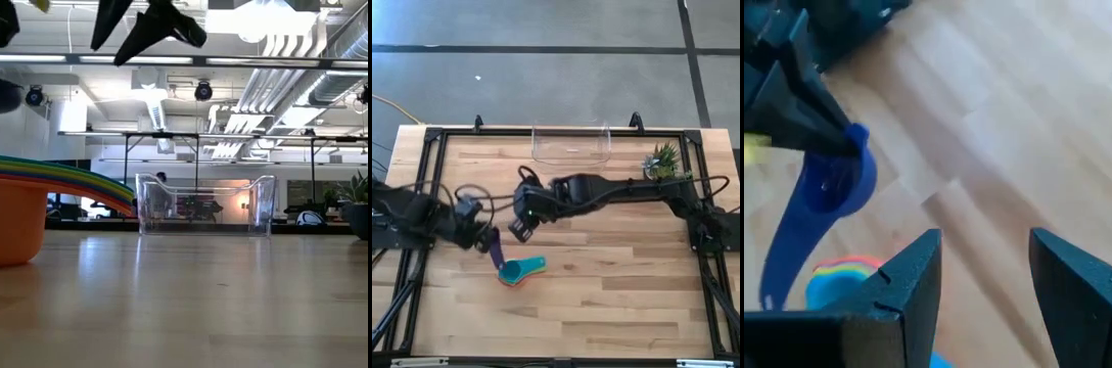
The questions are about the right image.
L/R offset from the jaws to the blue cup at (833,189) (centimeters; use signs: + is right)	-8.4
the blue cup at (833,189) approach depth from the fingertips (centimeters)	8.7
